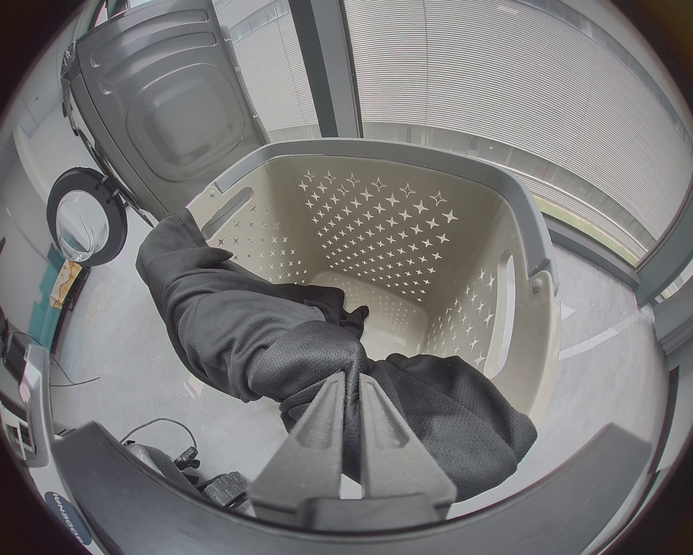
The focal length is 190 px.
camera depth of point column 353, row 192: 0.27 m
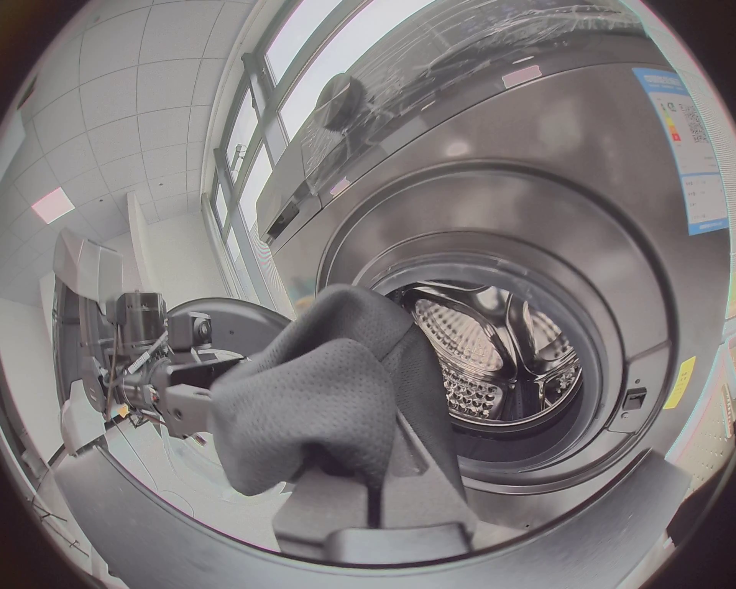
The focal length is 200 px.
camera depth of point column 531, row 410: 0.29 m
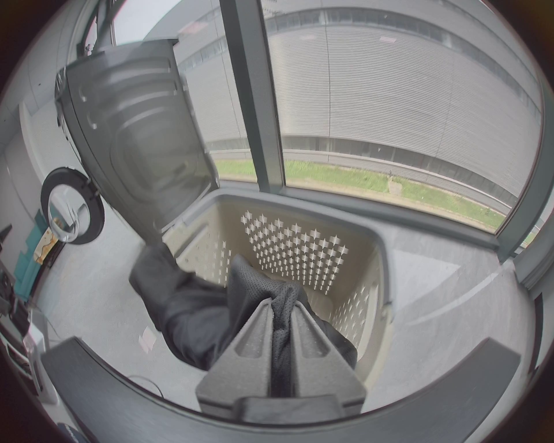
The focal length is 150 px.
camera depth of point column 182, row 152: 0.44 m
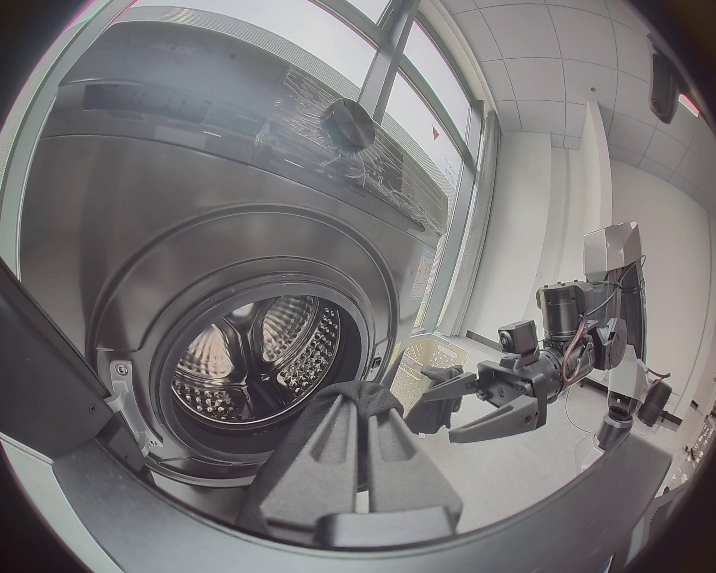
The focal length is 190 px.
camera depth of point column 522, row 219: 1.73 m
